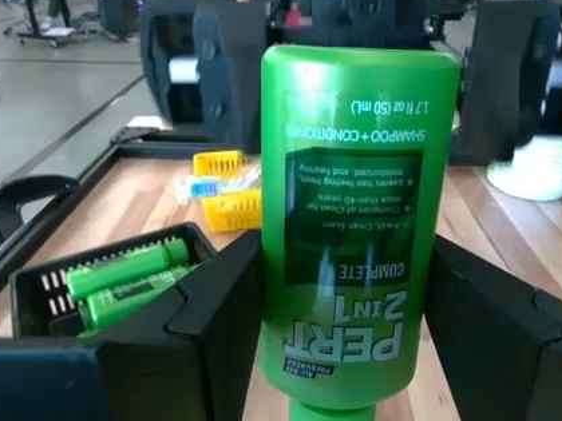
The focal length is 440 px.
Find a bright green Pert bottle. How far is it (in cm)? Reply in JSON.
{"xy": [359, 102], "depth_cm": 7.3}
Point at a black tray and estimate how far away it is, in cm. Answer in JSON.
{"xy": [47, 316], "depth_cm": 36.1}
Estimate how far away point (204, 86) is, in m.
0.176
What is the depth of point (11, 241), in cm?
44.7
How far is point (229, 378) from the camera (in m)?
0.072
